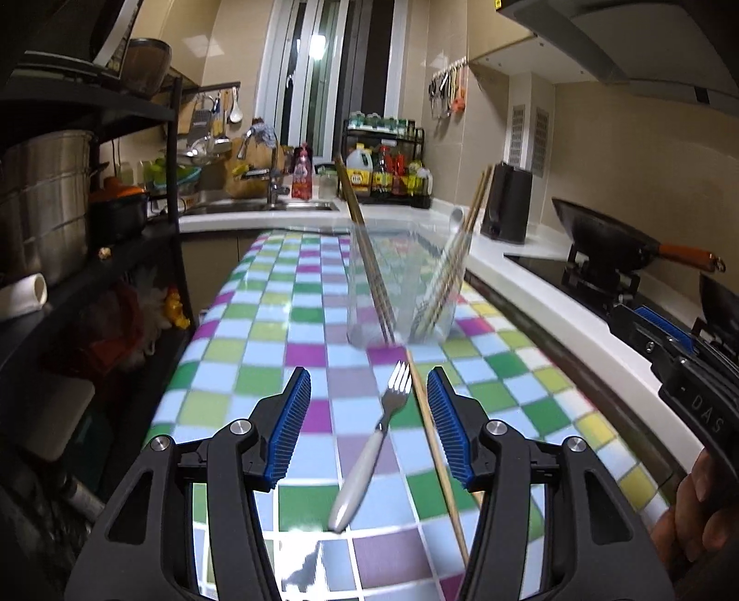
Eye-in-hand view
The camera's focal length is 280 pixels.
- I want the one farther from the camera, the loose chopstick @ [434, 448] or the checkered table @ [258, 351].
- The checkered table.
- Along the viewing direction, how far away is the surface at [377, 505]?
- About 172 millimetres.
- Not the pixel distance, the real one: how far is the fork @ [369, 453] from the surface at [507, 87]?
- About 1368 millimetres.
- Work out how far the surface at [396, 163] is from the camera's viewpoint.
- About 1265 millimetres.
- The surface at [140, 409]: how much farther than the surface at [396, 495]?
- About 325 millimetres.
- How much distance separates the camera from the fork @ [369, 453]?
- About 209 millimetres.
- Quick one: depth of the surface at [324, 384]?
- About 291 millimetres.
- Can you measure the surface at [396, 495] to the loose chopstick @ [434, 448]?
- About 57 millimetres.
